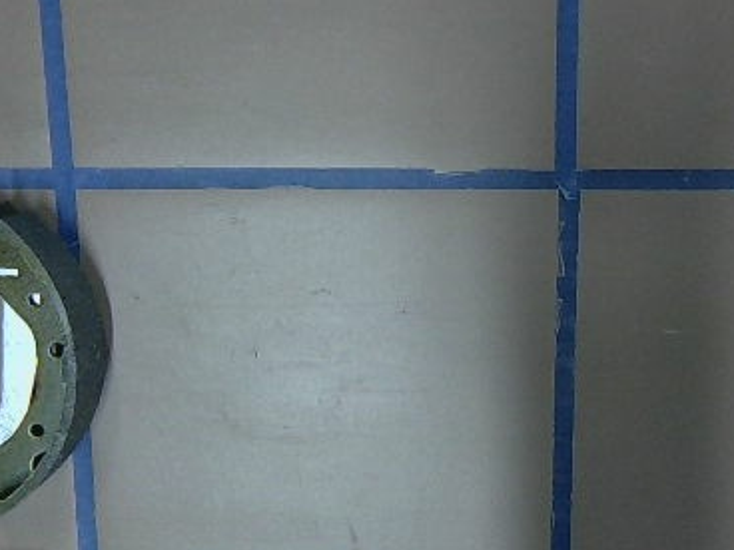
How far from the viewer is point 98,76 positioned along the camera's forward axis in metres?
0.443

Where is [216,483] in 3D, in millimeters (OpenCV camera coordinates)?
(-75, 105, 477)

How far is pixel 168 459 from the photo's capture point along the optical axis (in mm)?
477

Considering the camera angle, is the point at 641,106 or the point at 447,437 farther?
the point at 447,437

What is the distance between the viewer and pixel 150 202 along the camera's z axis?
0.452m

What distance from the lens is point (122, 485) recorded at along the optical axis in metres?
0.482

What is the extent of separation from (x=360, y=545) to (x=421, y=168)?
0.637ft

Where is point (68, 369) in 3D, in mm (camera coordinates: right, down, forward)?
(-139, 44, 447)

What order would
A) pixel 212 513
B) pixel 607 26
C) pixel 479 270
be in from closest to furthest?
1. pixel 607 26
2. pixel 479 270
3. pixel 212 513

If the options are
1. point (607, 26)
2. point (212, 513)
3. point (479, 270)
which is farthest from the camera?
point (212, 513)

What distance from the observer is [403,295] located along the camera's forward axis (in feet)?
1.468

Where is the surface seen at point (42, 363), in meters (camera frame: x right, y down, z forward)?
(-0.153, 0.042, 0.456)

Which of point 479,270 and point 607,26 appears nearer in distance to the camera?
point 607,26

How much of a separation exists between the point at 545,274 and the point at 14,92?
0.265 metres

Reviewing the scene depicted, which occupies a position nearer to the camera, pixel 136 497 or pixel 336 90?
pixel 336 90

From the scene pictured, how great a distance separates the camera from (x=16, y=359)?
0.461 meters

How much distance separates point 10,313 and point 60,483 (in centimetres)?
9.3

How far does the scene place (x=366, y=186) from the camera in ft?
1.439

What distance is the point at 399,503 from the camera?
469 millimetres

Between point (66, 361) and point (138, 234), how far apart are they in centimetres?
6.8

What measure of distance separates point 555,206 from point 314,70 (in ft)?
0.425

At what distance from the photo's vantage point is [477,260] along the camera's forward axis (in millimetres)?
440

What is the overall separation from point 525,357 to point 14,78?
0.276 metres
